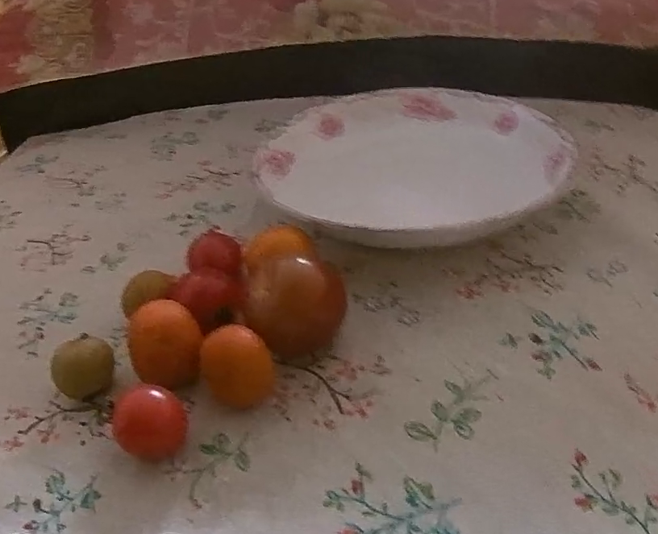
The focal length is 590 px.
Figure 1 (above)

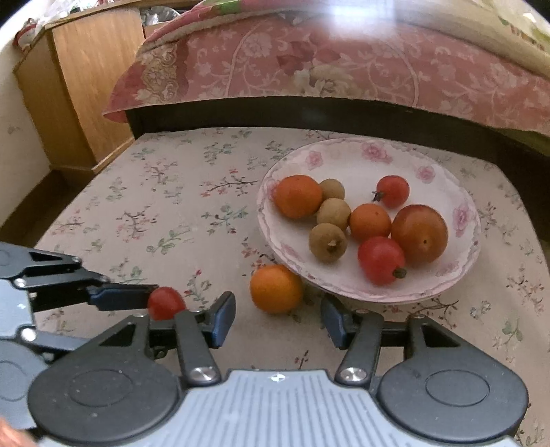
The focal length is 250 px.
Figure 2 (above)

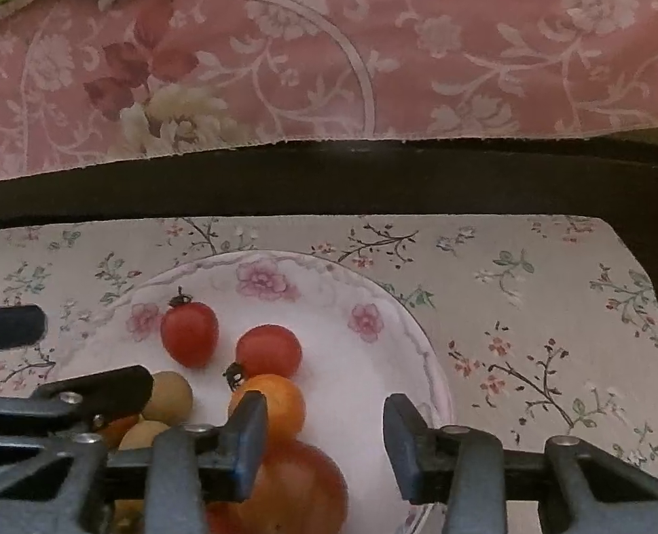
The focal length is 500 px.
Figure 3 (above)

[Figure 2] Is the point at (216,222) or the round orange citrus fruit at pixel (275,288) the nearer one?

Between the point at (216,222) and the round orange citrus fruit at pixel (275,288), the one more in the foreground is the round orange citrus fruit at pixel (275,288).

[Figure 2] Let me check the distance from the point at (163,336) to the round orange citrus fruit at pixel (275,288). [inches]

Between the point at (163,336) and the round orange citrus fruit at pixel (275,288), the distance is 3.2 inches.

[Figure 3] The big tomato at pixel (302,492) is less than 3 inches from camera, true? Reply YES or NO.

NO

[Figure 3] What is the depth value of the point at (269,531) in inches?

The camera's distance to the point at (269,531) comes out to 6.0 inches.

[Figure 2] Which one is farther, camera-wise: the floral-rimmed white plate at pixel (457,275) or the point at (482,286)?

Measured from the camera, the farther of the floral-rimmed white plate at pixel (457,275) and the point at (482,286) is the point at (482,286).

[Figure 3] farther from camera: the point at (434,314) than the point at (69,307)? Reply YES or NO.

NO

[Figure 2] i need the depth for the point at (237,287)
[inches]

The point at (237,287) lies at roughly 7.3 inches from the camera.

